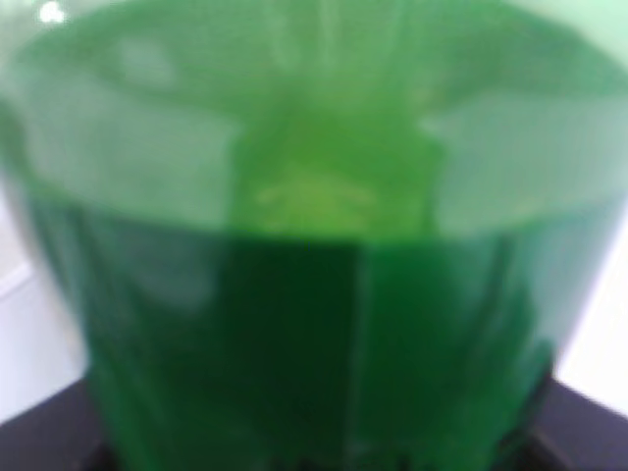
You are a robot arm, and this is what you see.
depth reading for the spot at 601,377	6.4 inches
